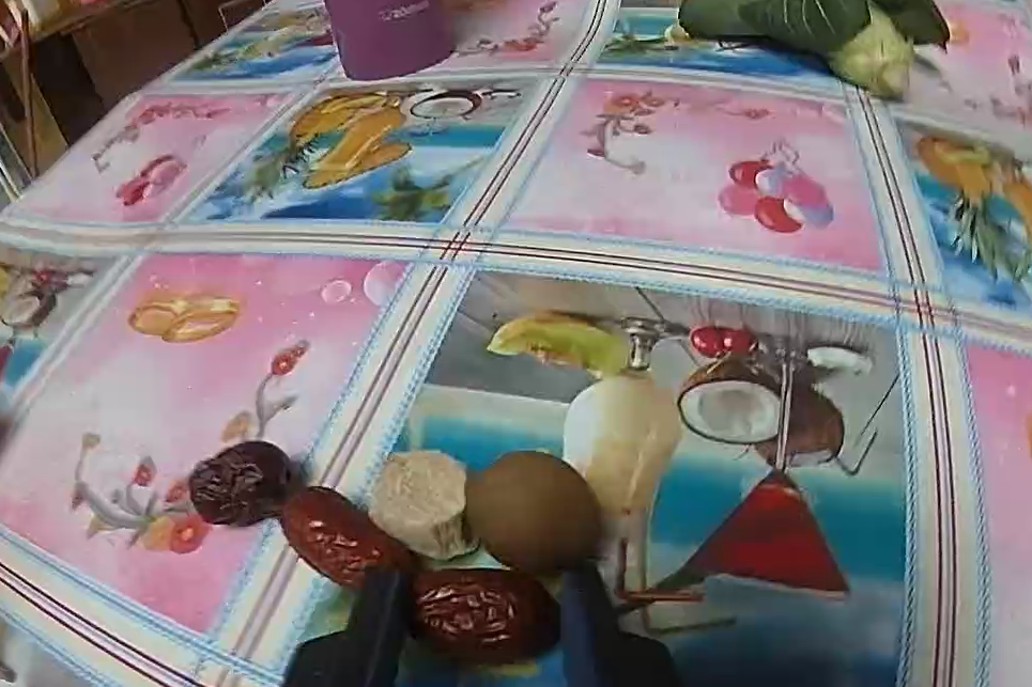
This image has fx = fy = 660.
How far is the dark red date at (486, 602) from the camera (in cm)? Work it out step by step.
True span ≈ 1.8 cm
Endpoints: (486, 568), (486, 664)
Span in pixels = 664 - 568 = 96 px
Distance = focal length · true span / span in pixels = 660 · 1.8 / 96 = 12.4 cm
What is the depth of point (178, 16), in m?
1.089
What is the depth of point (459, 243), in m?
0.206
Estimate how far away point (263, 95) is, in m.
0.334
